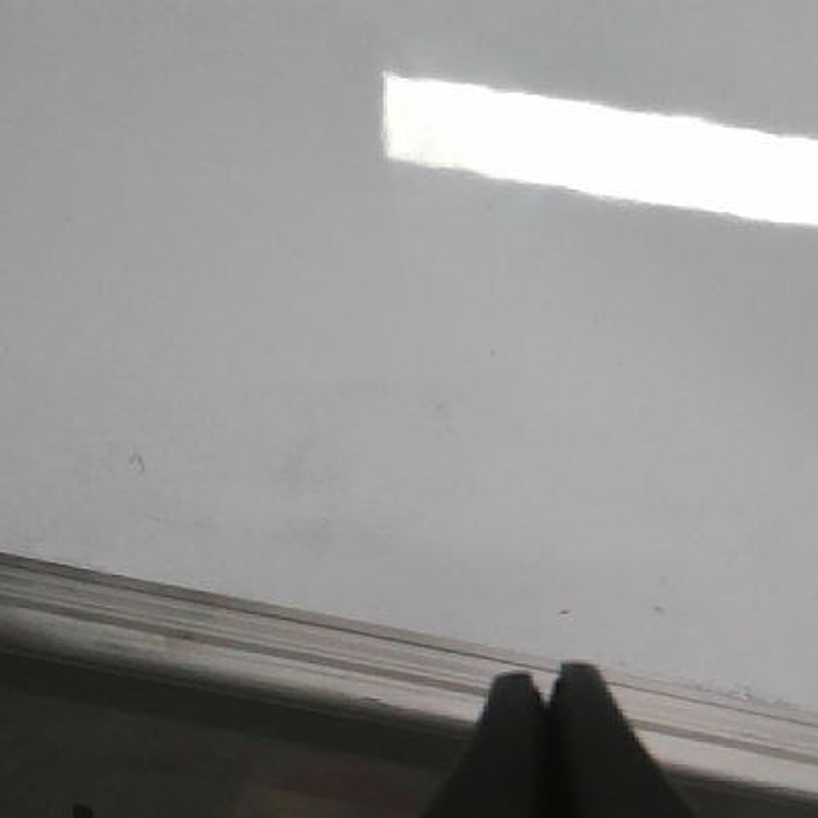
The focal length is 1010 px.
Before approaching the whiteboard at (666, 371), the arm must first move 31 millimetres to the right and 6 millimetres up.
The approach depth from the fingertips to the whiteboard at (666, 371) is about 146 millimetres.
